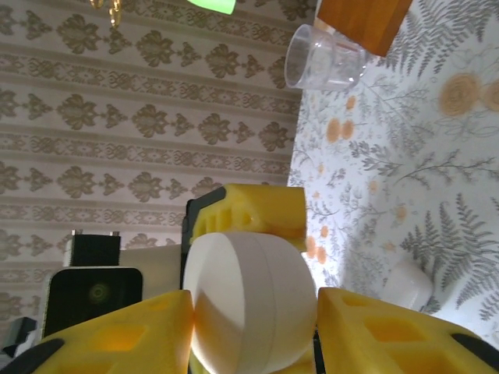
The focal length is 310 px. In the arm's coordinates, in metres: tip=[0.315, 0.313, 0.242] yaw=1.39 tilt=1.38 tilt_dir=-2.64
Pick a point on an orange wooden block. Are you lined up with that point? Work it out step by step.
Orange wooden block: at (369, 22)
Going straight down, the gripper lands at: (255, 302)
Offset right in the picture ≈ -0.113 m (as if seen from straight overhead; perspective puts the point's pixel right of the landing spot)
Offset up in the picture ≈ 0.344 m
Picture right, in the arm's axes = (cos(yaw), sin(yaw)) = (cos(1.39), sin(1.39)) = (0.180, 0.984)
Picture up, in the arm's axes = (-sin(yaw), cos(yaw)) = (-0.984, 0.180)
Move = offset right · picture right + offset up · picture up = -0.113 · (0.180, 0.984) + 0.344 · (-0.984, 0.180) = (-0.359, -0.049) m
Goal = tip + move = (0.315, 0.313) + (-0.359, -0.049) = (-0.044, 0.264) m
Distance to move = √((-0.359)² + (-0.049)²) = 0.362 m
Lined up (within 0.02 m)? 0.362 ≥ 0.02, so no
